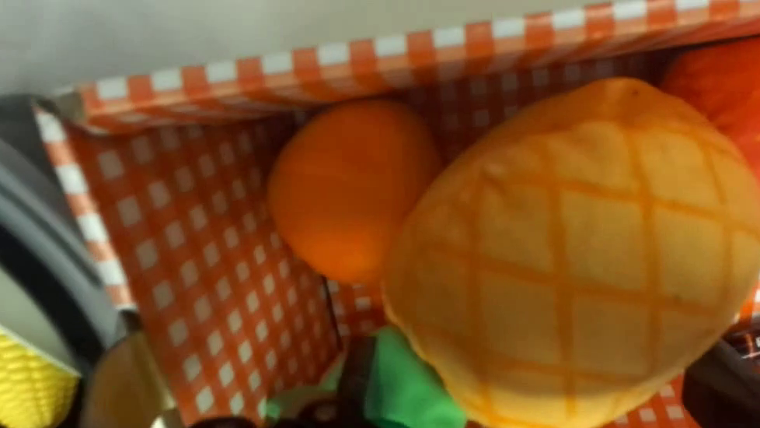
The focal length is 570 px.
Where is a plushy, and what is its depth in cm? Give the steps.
Position in the image: (573, 267)
Edge pixels: (438, 373), (724, 136)
Span in pixels = sqrt((724 - 438)^2 + (373 - 136)^2) = 371 px
Physical span: about 8.7 cm
Distance from the camera = focal length * physical span / span in pixels = 570 * 8.7 / 371 = 13.4 cm
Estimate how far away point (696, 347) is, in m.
0.127
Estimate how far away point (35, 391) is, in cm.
19.2
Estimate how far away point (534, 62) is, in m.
0.139
